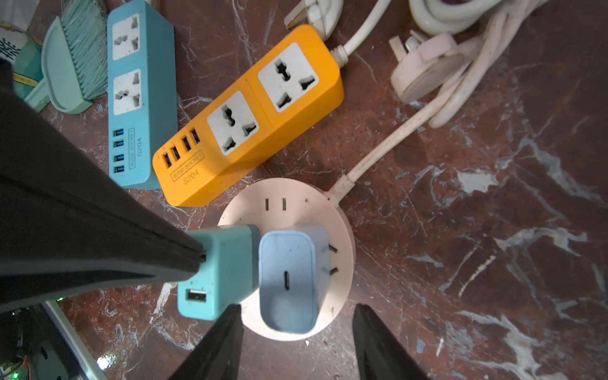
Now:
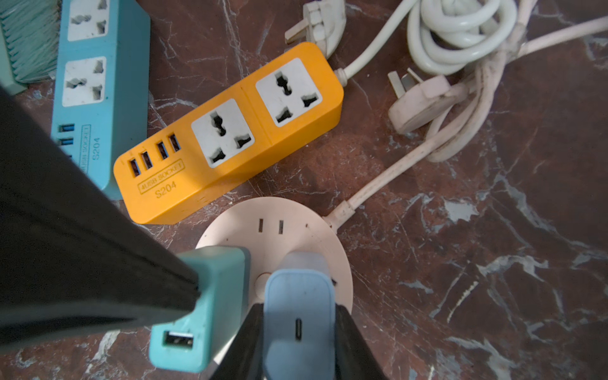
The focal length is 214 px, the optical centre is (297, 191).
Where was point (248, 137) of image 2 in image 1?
[254, 125]
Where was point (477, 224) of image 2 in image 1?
[496, 195]
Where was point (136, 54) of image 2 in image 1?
[164, 62]
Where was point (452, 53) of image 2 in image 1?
[459, 7]
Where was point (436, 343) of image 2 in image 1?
[446, 316]
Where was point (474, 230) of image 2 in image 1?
[493, 201]
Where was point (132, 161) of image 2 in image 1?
[165, 154]
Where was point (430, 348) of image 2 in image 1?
[439, 320]
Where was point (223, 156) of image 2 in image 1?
[234, 144]
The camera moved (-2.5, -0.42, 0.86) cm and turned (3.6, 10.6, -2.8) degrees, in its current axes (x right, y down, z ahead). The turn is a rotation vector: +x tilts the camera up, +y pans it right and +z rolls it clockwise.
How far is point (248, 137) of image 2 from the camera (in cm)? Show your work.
Match in image 1: (254, 125)
Lens distortion: small
With the camera's turn undone = (254, 125) rotated by (-3.6, -10.6, 2.8) degrees = (215, 133)
Parallax in x = 215 − 248 = -33 px
Pixels from centre = 215 − 297 = -82 px
Depth = (focal length × move right − pixels from centre × move ahead) ÷ parallax = (214 × (-2.5) − (-82) × 0.86) ÷ (-33) = (-535 − (-70.52)) ÷ (-33) = -464.48 ÷ (-33) = 14.1 cm
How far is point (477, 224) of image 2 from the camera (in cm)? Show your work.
Match in image 1: (496, 195)
Lens distortion: small
With the camera's turn undone = (496, 195) rotated by (-3.6, -10.6, 2.8) degrees = (432, 215)
Parallax in x = 432 − 477 = -45 px
Pixels from centre = 432 − 297 = 135 px
Depth = (focal length × move right − pixels from centre × move ahead) ÷ parallax = (214 × (-2.5) − 135 × 0.86) ÷ (-45) = (-535 − 116.1) ÷ (-45) = -651.1 ÷ (-45) = 14.5 cm
